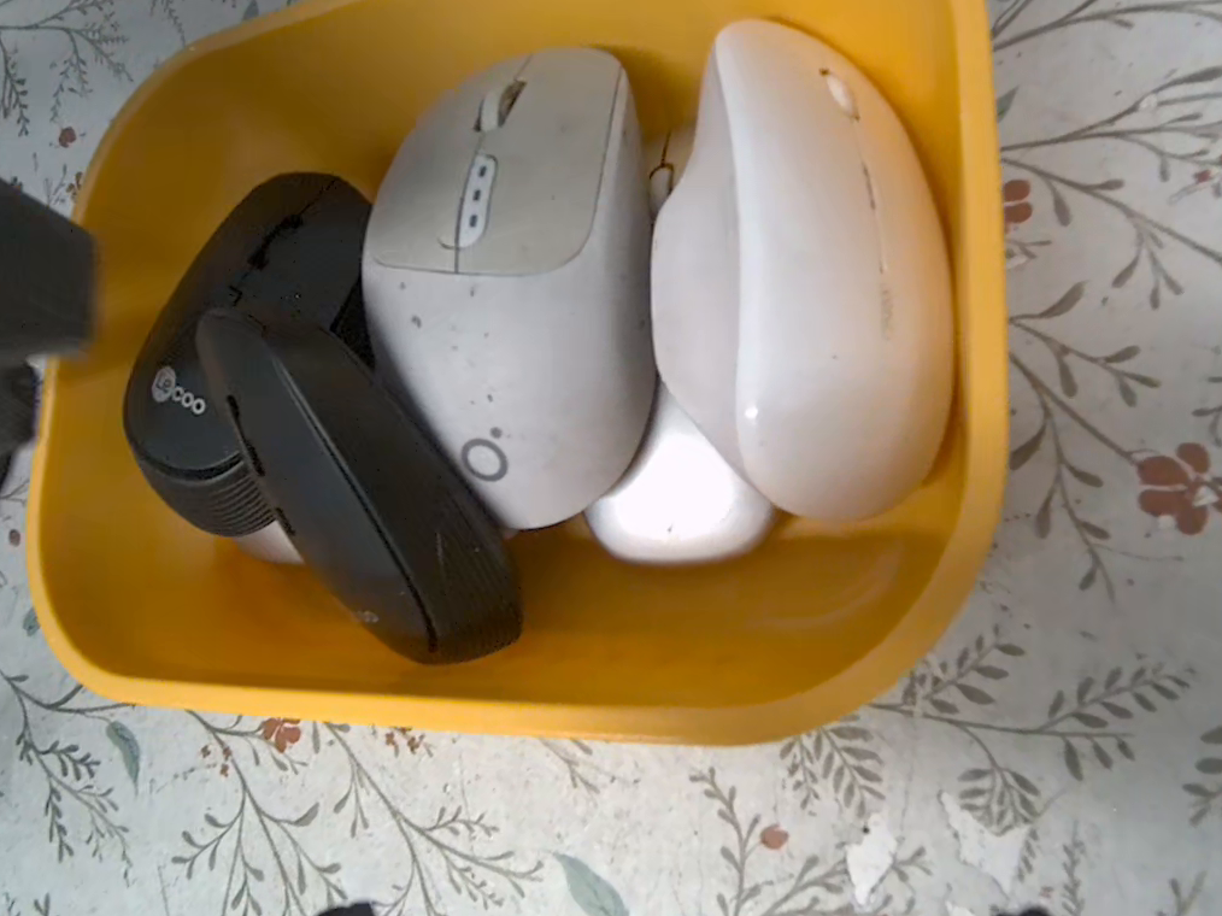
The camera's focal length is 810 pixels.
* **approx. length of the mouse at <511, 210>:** 10.6 cm.
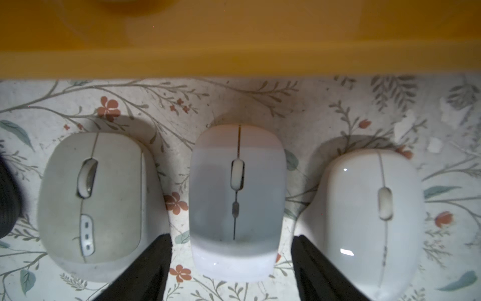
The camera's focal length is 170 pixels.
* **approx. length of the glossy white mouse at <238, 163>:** 9.2 cm.
